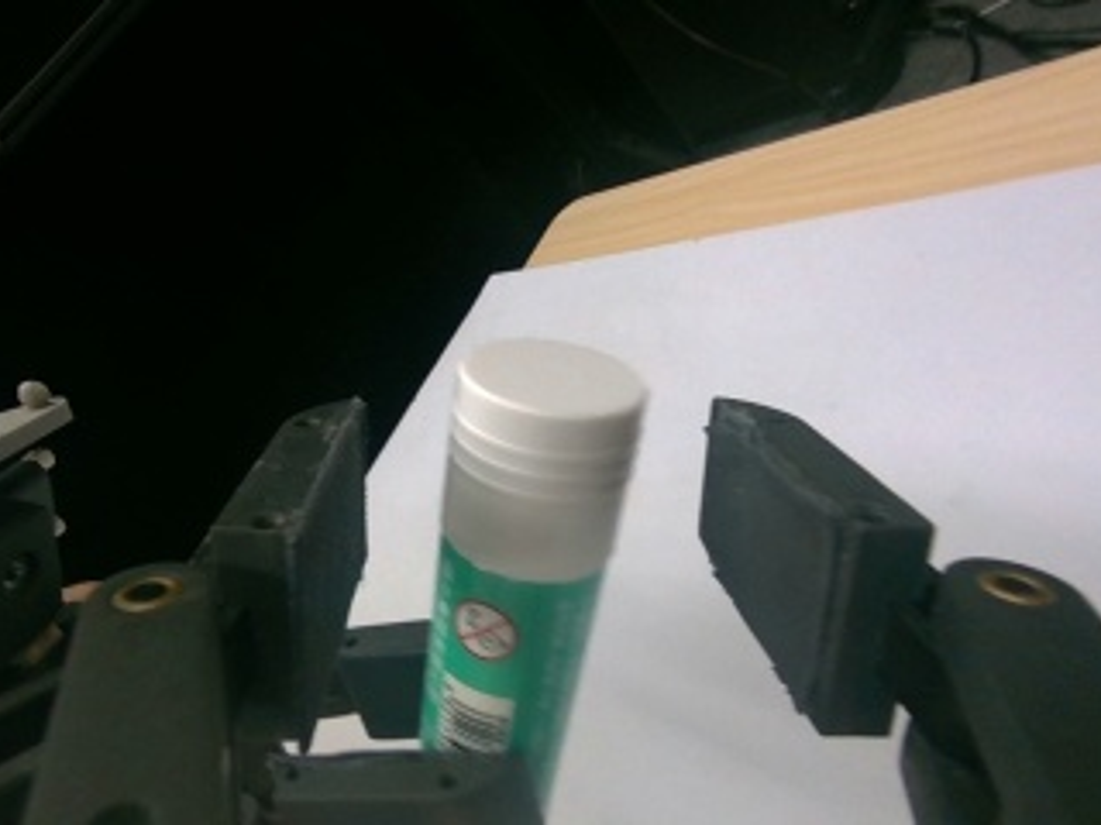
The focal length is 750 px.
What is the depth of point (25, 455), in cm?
16.4
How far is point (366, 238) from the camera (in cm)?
127.5
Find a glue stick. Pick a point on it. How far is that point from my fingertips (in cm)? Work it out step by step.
Where the fingertips would meet: at (529, 454), depth ≈ 11.2 cm
Glue stick: at (548, 397), depth ≈ 9.6 cm
Forward = object depth - fingertip depth = 9.6 - 11.2 = -1.6 cm
Right of the fingertips ≈ 0.1 cm
Down from the fingertips ≈ -0.8 cm
Distance = √(forward² + right² + down²) = √((-1.6)² + 0.1² + (-0.8)²) = 1.8 cm
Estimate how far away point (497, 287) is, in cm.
56.5
